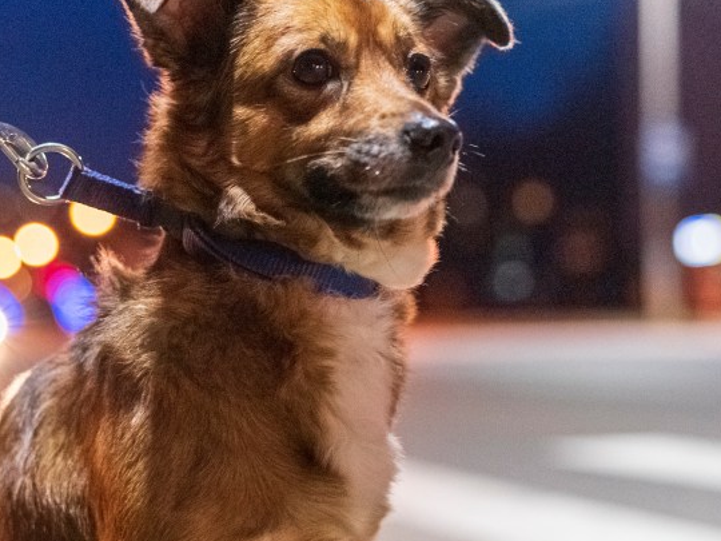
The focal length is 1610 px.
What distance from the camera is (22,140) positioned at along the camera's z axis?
3.42m

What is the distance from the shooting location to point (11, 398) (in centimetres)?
328

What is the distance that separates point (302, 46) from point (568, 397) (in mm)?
12232

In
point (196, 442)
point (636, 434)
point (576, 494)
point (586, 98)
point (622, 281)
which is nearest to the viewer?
point (196, 442)

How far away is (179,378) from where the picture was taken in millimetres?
2825

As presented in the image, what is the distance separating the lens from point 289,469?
9.13ft

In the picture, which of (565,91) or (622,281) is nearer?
(622,281)

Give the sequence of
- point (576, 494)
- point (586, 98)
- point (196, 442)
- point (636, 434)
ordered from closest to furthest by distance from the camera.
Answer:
point (196, 442) → point (576, 494) → point (636, 434) → point (586, 98)

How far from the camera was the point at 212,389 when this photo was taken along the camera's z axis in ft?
9.22

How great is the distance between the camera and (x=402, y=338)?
122 inches

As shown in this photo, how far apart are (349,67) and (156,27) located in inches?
14.4

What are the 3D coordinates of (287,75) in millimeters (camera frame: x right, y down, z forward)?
(-134, -360, 2984)

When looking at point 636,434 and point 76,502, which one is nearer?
point 76,502

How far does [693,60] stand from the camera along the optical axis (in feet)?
191

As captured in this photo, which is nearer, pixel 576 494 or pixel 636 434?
pixel 576 494

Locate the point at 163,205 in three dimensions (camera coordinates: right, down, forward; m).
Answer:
(-0.37, -0.12, 3.04)

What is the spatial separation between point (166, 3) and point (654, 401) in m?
11.8

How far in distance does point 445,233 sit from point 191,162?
629 mm

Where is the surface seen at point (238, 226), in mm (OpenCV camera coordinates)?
(-223, -80, 2952)

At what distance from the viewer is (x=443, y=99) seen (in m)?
3.42

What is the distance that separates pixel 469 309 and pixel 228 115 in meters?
45.1

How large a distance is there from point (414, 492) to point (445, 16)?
222 inches

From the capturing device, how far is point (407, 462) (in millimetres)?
9908
